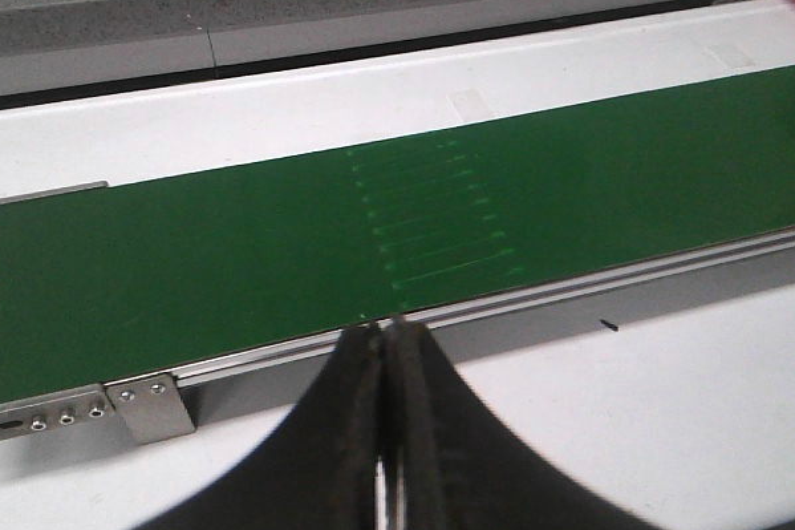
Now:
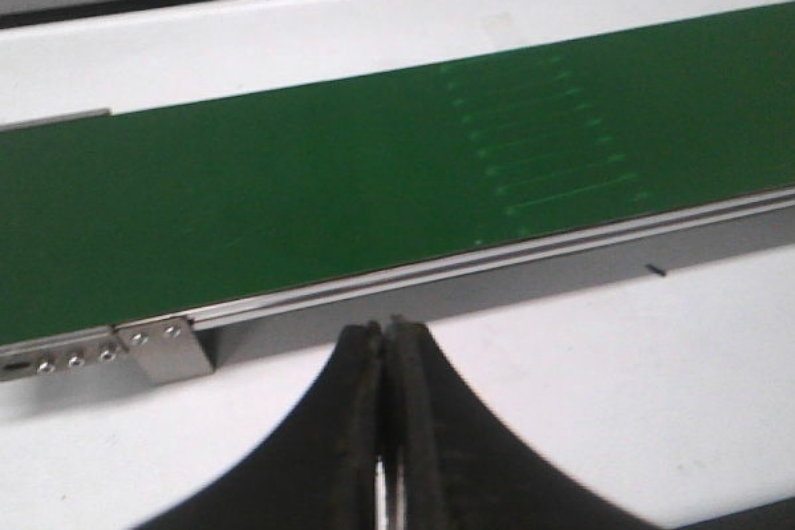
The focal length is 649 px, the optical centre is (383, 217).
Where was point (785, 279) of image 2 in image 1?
[731, 334]
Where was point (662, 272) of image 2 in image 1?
[615, 327]
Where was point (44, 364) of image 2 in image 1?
[36, 422]
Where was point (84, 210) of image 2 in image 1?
[78, 277]
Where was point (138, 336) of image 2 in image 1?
[126, 393]
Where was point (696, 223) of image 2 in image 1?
[641, 282]
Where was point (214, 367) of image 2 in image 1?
[195, 426]
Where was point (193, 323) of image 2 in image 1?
[177, 380]
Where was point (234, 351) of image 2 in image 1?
[214, 410]
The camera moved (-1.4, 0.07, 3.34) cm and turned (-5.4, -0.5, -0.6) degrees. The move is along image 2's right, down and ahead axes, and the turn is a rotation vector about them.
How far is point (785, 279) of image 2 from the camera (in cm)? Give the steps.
Same point in image 1: (731, 334)
Lens distortion: small
Without the rotation = (731, 334) rotated by (5.4, 0.5, 0.6) degrees = (733, 276)
Parallax in x = 733 - 785 = -52 px
Pixels from centre = 733 - 383 = 350 px
Depth = (focal length * move right - pixels from centre * move ahead) / parallax = (649 * (-1.4) - 350 * 3.34) / (-52) = (-908.6 - 1169) / (-52) = -2077.6 / (-52) = 40.0 cm
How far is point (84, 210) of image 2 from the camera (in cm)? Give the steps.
Same point in image 1: (78, 277)
Lens distortion: small
Without the rotation = (78, 277) rotated by (5.4, 0.5, 0.6) degrees = (86, 212)
Parallax in x = 86 - 84 = 2 px, too small to triangulate
Depth ~ 35.9 cm
